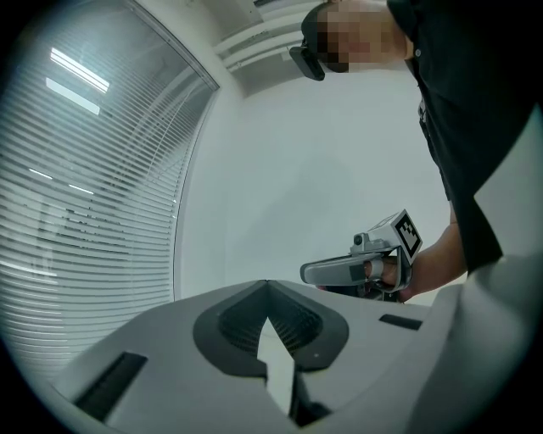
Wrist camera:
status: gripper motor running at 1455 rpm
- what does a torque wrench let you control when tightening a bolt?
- how much turning force is applied
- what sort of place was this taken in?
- it's indoors, in a plain room that looks like an office or lab.
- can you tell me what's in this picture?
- a fisheye view over a grey gripper shows a person in a dark top with a headset-like device on their head, holding a handheld device with a black and white marker, in a room with a pale wall and window blinds.
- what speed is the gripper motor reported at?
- the gripper motor is reported at 1455 rpm.
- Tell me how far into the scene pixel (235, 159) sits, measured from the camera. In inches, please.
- It's roughly 33 in from the lens.
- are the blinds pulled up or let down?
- the blinds are let down over the window.
